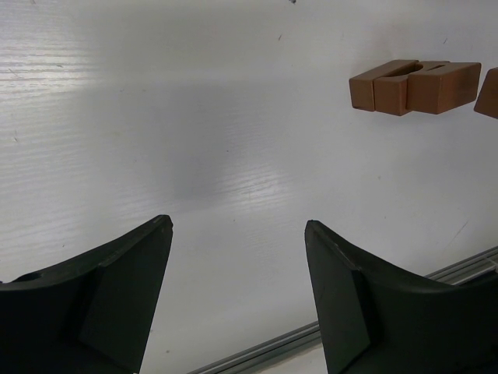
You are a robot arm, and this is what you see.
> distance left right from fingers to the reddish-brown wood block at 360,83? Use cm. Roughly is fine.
Estimate: 11 cm right.
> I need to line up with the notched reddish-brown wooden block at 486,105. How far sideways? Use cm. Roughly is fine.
17 cm right, more or less.
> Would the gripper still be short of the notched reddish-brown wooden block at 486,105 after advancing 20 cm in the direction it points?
Nope
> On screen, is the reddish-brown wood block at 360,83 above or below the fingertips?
In the picture, the reddish-brown wood block at 360,83 is above the fingertips.
